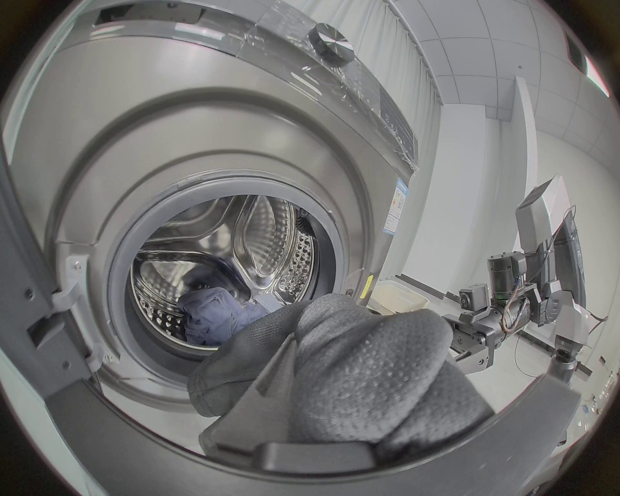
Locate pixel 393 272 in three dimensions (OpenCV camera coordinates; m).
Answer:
(1.094, 0.334, 2.052)

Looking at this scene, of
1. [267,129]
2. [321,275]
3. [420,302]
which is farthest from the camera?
[420,302]

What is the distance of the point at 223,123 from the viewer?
11.2cm

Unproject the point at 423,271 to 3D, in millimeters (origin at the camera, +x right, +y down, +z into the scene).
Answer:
(1579, 350, 2051)

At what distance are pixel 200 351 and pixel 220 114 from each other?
340 mm

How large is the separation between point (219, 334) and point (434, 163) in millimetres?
2891

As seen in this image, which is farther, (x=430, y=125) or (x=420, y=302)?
(x=430, y=125)

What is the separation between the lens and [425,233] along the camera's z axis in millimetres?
2047

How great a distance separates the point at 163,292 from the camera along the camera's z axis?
13.96 inches

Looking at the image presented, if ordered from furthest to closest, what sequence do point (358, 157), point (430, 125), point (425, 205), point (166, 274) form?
point (425, 205)
point (430, 125)
point (166, 274)
point (358, 157)

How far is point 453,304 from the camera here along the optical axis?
68.39 inches

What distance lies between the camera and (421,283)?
6.730 ft

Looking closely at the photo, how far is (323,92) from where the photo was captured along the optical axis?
13.9cm

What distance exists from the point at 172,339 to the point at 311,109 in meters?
0.371

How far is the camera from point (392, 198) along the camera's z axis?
0.292 meters

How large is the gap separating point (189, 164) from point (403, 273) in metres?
2.644

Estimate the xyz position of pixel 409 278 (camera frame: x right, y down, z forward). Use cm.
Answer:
(143.4, 46.3, 217.0)

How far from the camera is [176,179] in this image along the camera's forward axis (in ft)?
0.351

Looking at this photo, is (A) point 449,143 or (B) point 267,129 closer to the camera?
(B) point 267,129

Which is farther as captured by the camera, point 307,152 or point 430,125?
point 430,125

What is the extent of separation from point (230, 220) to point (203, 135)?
31.9 cm

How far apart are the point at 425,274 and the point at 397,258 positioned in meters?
0.575

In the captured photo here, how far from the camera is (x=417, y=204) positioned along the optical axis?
181.8 cm
